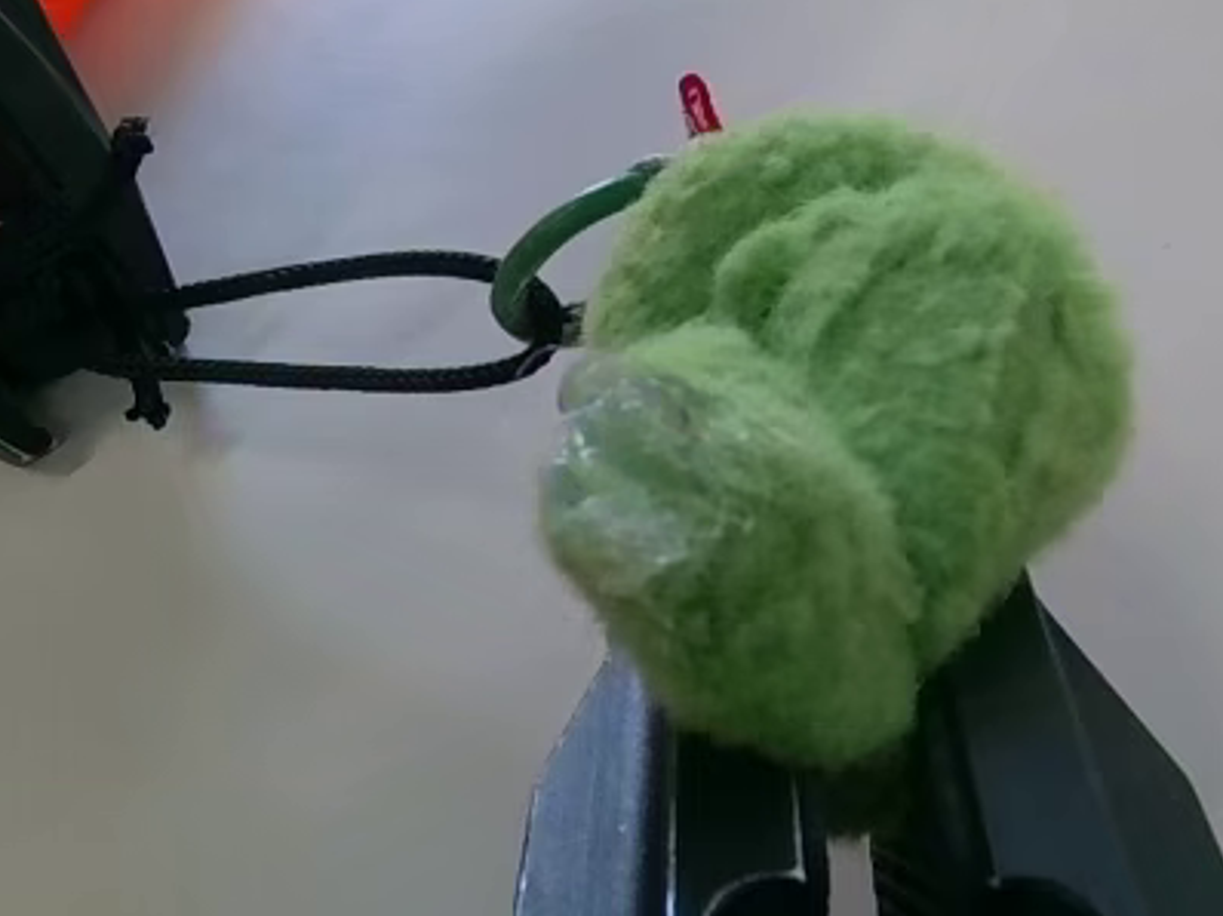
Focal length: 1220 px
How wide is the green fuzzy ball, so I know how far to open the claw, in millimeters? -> 32mm
